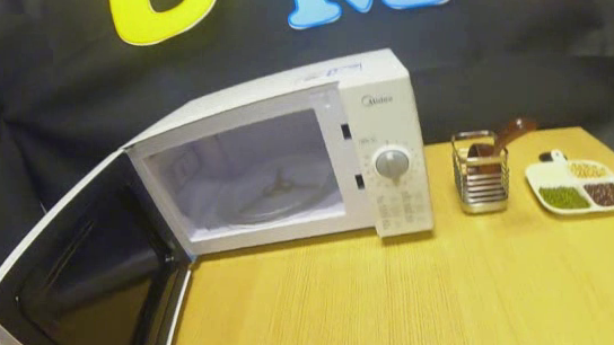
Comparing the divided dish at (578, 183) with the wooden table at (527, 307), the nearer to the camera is the wooden table.
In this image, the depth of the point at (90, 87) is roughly 31.2 in.
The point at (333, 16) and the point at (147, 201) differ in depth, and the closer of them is the point at (147, 201).
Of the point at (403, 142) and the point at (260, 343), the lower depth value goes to the point at (260, 343).
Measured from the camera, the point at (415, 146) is 16.1 in away.
